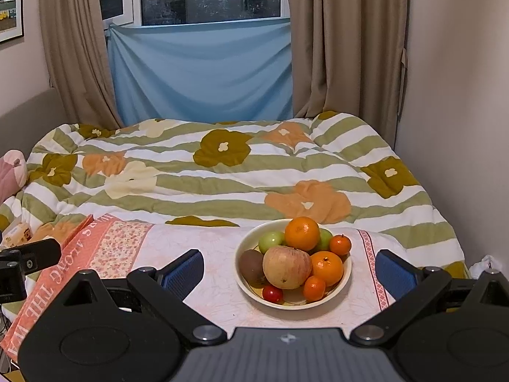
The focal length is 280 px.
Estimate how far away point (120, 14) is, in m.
1.187
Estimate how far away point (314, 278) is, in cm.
39.8
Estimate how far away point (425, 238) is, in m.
0.717
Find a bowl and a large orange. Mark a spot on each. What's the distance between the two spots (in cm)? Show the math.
Bowl: at (294, 301), depth ~ 40.6 cm
Large orange: at (302, 232), depth ~ 42.8 cm
Offset in the image plane ~ 10.7 cm
Depth offset = 42.8 - 40.6 = 2.2 cm
Distance = sqrt(offset in the image plane**2 + depth offset**2) = sqrt(10.7**2 + 2.2**2) = 10.9 cm
